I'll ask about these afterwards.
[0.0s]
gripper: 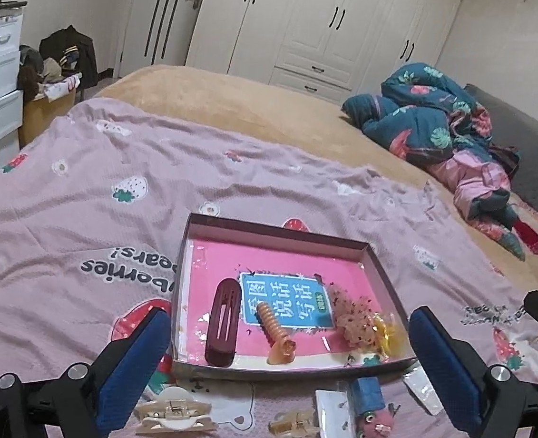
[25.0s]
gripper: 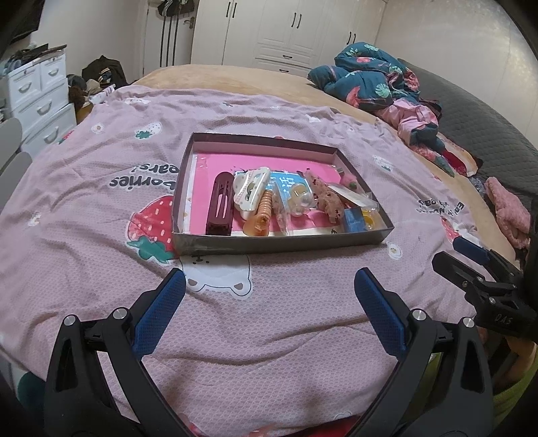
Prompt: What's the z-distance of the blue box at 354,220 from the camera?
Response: 27.1cm

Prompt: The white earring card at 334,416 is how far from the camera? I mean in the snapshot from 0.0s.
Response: 24.5cm

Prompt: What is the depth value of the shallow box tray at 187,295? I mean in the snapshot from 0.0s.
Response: 33.7cm

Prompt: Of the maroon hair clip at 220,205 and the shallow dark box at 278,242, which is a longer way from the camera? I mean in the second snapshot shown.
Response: The maroon hair clip

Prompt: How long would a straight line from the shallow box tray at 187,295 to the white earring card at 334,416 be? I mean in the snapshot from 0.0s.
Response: 21.8cm

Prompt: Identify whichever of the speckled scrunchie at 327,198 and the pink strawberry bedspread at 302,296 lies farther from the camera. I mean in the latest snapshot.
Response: The speckled scrunchie

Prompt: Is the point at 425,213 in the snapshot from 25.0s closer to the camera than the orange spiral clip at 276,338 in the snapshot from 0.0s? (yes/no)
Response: No

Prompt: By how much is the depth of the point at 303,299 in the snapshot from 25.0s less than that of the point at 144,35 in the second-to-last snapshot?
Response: 233.9cm

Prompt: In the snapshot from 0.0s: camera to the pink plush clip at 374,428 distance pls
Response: 23.0cm

